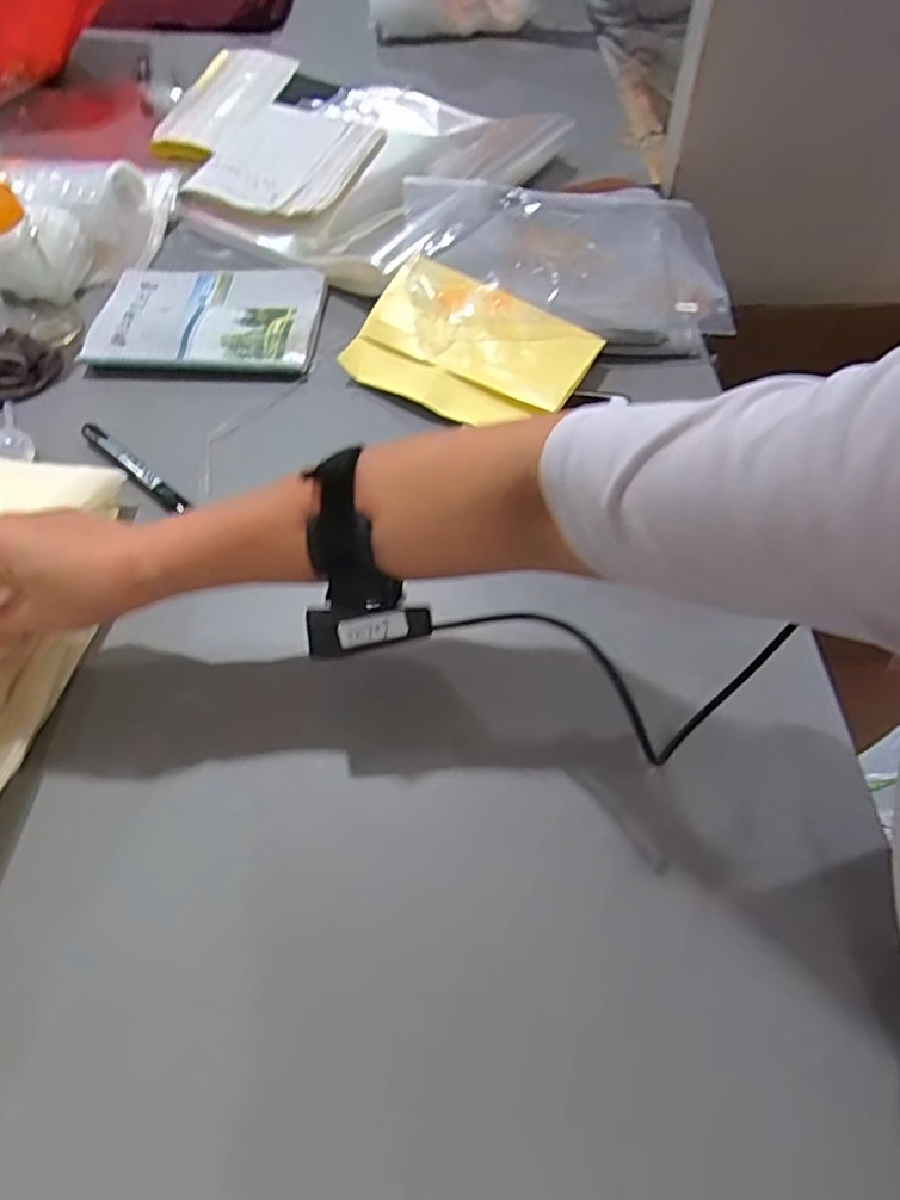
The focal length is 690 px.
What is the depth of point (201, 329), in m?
0.647
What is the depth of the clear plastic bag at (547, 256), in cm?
66.1
